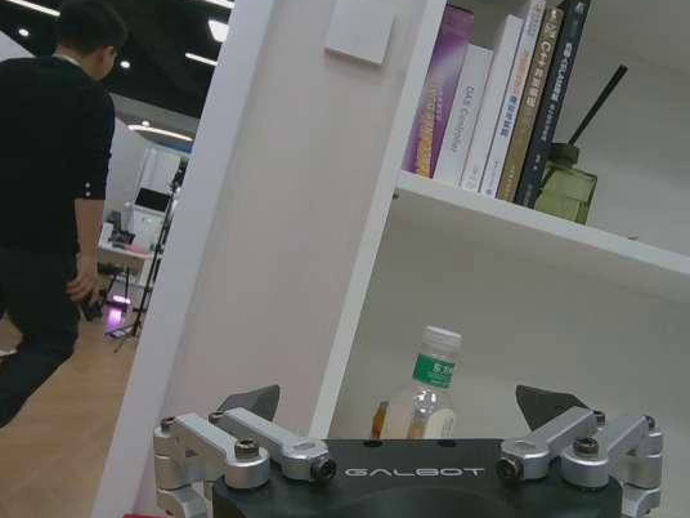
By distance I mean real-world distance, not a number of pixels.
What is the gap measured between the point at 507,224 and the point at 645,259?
0.145 m

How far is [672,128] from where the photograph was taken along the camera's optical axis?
75.8cm

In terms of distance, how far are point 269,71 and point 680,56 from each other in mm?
594

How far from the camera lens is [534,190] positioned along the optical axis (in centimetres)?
55.5

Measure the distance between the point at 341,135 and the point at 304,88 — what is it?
0.086 m

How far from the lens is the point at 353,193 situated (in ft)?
2.439

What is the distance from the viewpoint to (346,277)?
739 millimetres

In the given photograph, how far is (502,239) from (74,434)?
7.475 ft

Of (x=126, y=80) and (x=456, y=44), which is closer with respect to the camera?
(x=456, y=44)

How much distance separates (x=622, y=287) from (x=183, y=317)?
650mm

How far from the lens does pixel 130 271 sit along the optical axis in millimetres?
5153

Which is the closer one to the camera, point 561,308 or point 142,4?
point 561,308

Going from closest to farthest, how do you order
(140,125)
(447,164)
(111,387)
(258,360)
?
(447,164), (258,360), (111,387), (140,125)

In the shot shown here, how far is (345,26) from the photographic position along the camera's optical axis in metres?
0.742

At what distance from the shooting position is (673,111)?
757 millimetres

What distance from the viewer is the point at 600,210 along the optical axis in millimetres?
752

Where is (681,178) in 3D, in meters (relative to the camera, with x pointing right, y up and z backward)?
(0.520, 0.125, -0.758)

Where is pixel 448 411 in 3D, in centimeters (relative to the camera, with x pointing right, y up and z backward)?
(10.6, -15.6, -50.9)

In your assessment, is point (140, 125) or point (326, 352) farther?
point (140, 125)

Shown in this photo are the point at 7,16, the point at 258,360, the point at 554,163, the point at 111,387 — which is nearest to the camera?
the point at 554,163

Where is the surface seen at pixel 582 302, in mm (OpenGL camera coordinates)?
(359, -65, -746)

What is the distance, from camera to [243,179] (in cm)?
74.0

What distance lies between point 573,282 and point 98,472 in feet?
6.373
